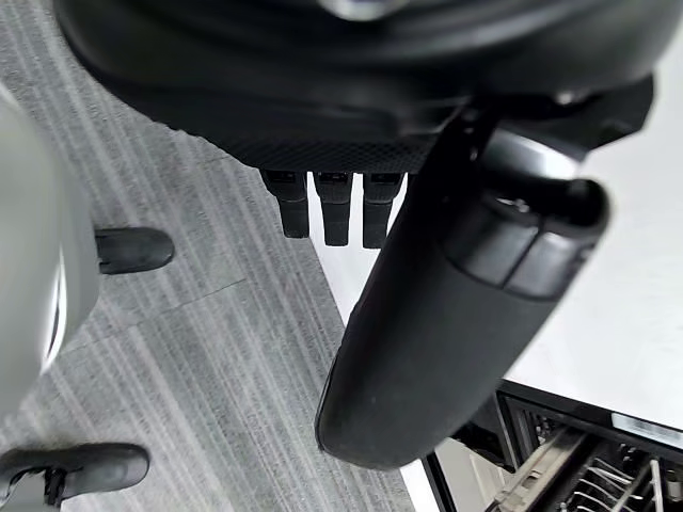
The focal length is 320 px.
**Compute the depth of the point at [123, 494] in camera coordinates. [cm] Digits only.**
48.9

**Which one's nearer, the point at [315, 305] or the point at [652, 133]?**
point at [652, 133]

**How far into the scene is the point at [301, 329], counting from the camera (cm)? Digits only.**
62.9

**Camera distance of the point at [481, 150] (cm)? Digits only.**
4.2

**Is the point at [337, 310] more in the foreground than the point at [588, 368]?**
no

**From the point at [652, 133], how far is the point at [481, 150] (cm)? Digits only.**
21.9

